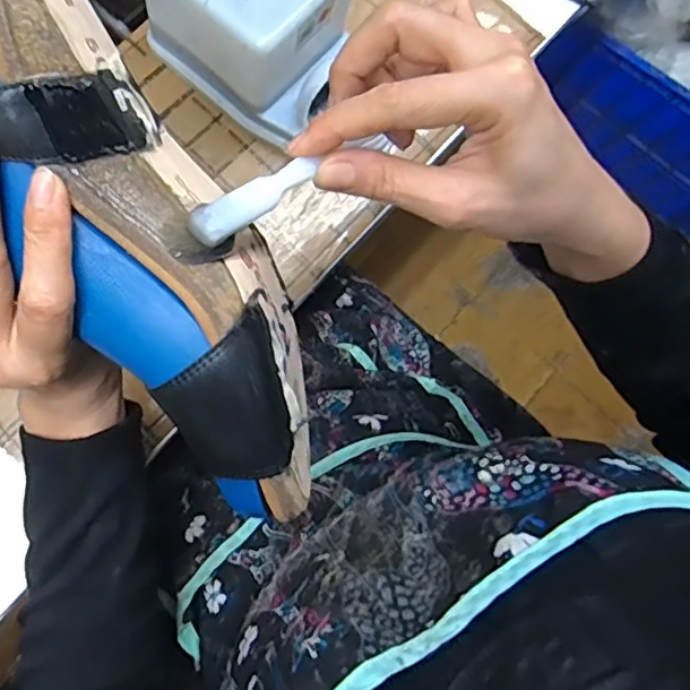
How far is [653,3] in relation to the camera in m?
1.120

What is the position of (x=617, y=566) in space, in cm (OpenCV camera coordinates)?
(8.3, 6.8, 23.1)

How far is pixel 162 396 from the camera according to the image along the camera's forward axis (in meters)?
0.223

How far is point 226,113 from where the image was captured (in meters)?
0.443

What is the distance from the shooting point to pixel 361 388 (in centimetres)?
49.5

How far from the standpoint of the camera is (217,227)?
20.0 cm

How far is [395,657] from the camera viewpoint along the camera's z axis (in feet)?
0.748

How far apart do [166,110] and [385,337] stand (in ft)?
0.805

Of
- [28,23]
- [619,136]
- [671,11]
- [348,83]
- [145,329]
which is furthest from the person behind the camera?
[619,136]

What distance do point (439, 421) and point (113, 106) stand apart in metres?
0.326

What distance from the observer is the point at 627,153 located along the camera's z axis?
129.7 cm

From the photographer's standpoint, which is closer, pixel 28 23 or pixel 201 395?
pixel 28 23

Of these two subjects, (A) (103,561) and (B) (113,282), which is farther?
(A) (103,561)

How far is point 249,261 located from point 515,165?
0.103 metres

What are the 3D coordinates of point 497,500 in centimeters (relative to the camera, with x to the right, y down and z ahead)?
(5.8, 6.0, 28.2)

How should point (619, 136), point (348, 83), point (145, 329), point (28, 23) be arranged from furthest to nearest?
point (619, 136)
point (348, 83)
point (145, 329)
point (28, 23)

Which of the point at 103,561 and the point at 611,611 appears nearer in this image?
the point at 611,611

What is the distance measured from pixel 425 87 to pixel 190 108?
0.281 meters

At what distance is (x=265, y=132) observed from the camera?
43.6 cm

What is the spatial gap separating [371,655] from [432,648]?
0.066 ft

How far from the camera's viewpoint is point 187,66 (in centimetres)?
43.0

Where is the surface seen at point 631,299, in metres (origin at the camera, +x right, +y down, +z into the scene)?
(0.135, -0.026, 0.337)

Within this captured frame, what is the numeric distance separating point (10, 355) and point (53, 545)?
0.456 feet
